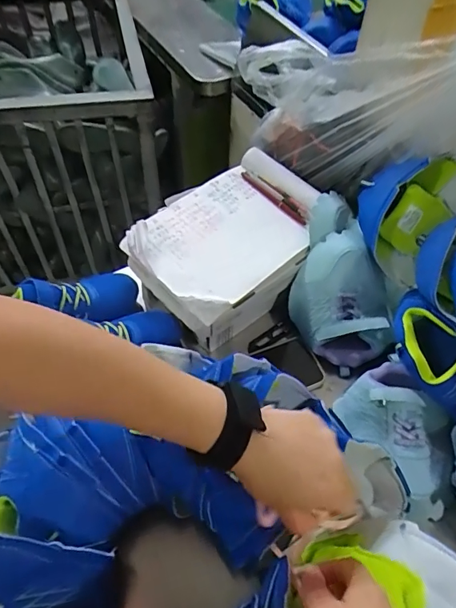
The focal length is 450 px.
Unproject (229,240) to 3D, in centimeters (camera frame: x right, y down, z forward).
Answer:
(0.2, -8.9, 63.2)

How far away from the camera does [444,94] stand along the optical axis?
530mm

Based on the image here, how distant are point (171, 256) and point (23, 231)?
82.3cm

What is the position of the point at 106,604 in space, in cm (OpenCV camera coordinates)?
(-11.2, 27.7, 41.3)

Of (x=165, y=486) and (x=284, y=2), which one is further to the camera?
(x=284, y=2)

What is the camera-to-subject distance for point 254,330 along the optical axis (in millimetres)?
687

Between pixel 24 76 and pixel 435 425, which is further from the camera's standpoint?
pixel 24 76

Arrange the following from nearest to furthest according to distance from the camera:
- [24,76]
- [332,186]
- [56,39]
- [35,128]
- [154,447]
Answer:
1. [154,447]
2. [332,186]
3. [35,128]
4. [24,76]
5. [56,39]

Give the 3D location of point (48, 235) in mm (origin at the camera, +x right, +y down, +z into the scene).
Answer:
(-535, -204, 1341)

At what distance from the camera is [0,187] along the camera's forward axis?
1194mm

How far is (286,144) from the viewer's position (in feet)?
2.284

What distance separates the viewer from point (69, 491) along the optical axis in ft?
1.364

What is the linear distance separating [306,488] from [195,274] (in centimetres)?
36.2

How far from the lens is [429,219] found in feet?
1.977

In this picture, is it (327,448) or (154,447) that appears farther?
(154,447)

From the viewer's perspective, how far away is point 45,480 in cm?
41.3

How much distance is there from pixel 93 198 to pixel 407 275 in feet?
3.005

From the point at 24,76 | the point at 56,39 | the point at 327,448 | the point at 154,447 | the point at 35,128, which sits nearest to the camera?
the point at 327,448

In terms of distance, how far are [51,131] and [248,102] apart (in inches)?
19.17

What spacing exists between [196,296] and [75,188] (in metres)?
0.783

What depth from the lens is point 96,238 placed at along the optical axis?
134.8cm

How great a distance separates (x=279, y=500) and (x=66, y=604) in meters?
0.219

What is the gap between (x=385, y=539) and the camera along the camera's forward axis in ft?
1.384
